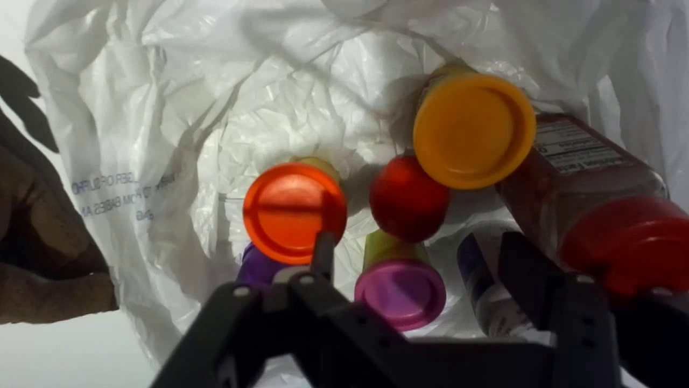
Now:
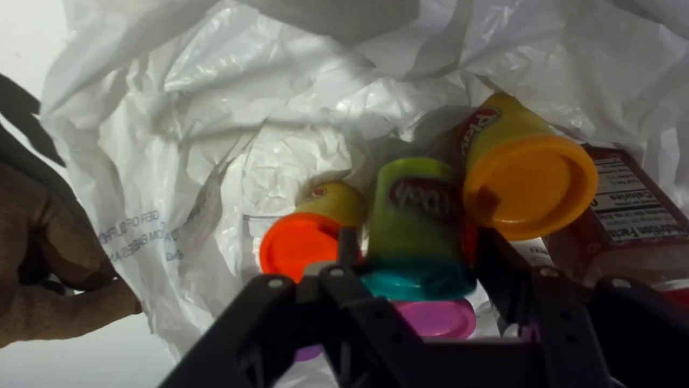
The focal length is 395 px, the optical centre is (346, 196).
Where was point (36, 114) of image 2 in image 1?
[33, 98]
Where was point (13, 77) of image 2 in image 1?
[14, 60]
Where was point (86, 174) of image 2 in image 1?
[64, 116]
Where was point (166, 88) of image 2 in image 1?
[143, 42]
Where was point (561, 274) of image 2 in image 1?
on the gripper
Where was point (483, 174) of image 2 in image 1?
[431, 114]
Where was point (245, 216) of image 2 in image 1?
[221, 196]
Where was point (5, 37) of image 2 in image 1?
[12, 18]
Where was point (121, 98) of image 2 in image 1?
[102, 47]
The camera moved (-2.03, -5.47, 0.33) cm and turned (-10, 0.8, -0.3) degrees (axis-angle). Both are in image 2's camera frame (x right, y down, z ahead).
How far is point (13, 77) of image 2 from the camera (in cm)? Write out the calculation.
Match in image 1: (14, 60)
Lens distortion: small
Corrected for the turn = (14, 60) rotated by (10, -0.8, 0.3) degrees = (-23, -27)
Disparity in y = -27 - 77 = -104 px
Pixels from centre = -27 - 196 = -223 px
Depth = (focal length * move down - pixels from centre * move ahead) / disparity = (395 * (-5.47) - (-223) * 0.33) / (-104) = (-2160.65 - (-73.59)) / (-104) = -2087.06 / (-104) = 20.1 cm
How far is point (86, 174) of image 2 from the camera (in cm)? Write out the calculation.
Match in image 1: (64, 116)
Lens distortion: small
Corrected for the turn = (64, 116) rotated by (10, -0.8, 0.3) degrees = (41, 38)
Disparity in y = 38 - 174 = -136 px
Pixels from centre = 38 - 196 = -158 px
Depth = (focal length * move down - pixels from centre * move ahead) / disparity = (395 * (-5.47) - (-158) * 0.33) / (-136) = (-2160.65 - (-52.14)) / (-136) = -2108.51 / (-136) = 15.5 cm
